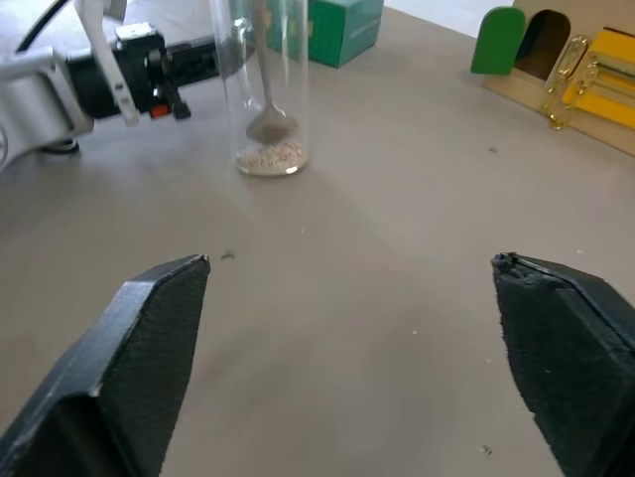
### How far does the camera sit from the point at x=580, y=453?
About 6.7 cm

### Can you tell me which is farther away, the point at x=619, y=127 or the point at x=571, y=403?
The point at x=619, y=127

### what is distance of the point at x=522, y=30 to the camera
About 42.3 cm

### Looking at this photo, what's the depth of the point at x=557, y=117?
About 42.7 cm

### Would you say the point at x=229, y=250 sits under 15 cm away from the camera? Return a boolean.
False

